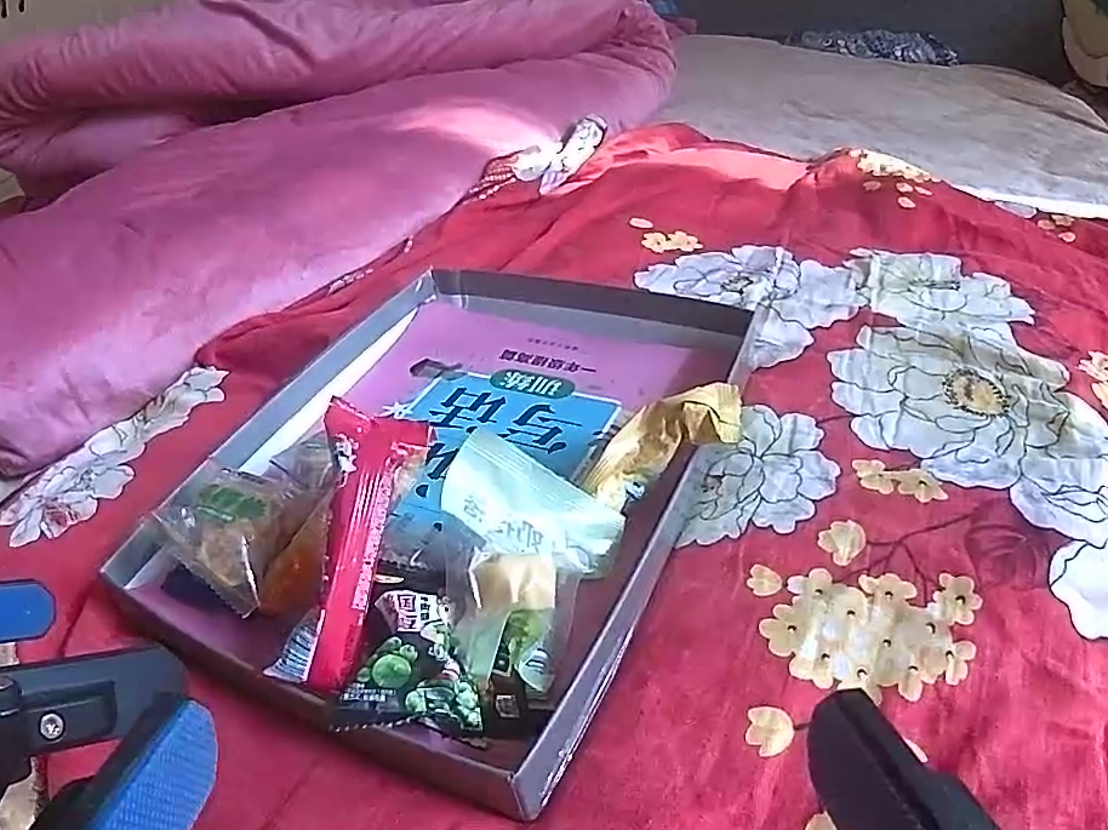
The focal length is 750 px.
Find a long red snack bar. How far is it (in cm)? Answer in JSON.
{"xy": [373, 450], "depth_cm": 25.7}
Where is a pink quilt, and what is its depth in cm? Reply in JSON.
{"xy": [211, 154], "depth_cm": 62.1}
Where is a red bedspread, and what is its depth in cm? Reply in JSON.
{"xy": [1033, 493], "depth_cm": 28.2}
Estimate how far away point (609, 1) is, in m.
0.894
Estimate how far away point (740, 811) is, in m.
0.222
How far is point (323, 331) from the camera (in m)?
0.466
